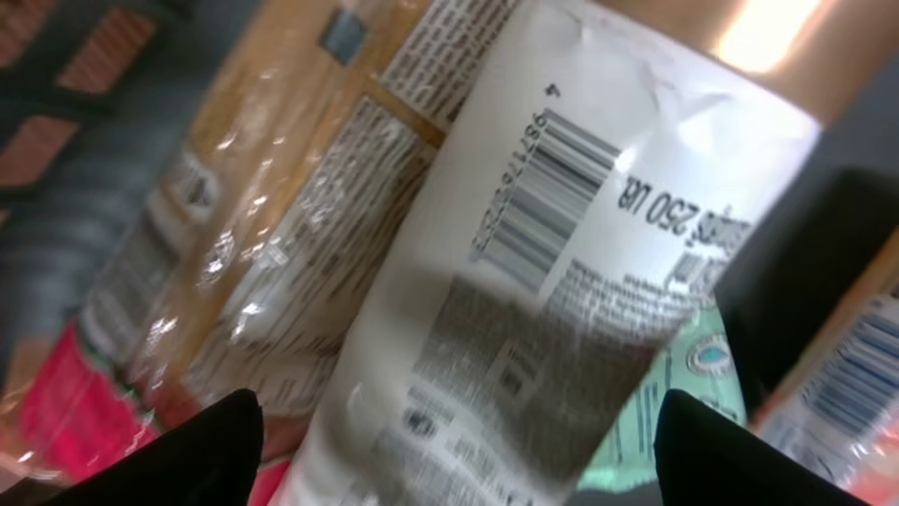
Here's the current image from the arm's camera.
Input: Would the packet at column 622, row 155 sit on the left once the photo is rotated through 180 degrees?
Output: yes
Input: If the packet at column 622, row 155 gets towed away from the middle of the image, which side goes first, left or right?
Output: right
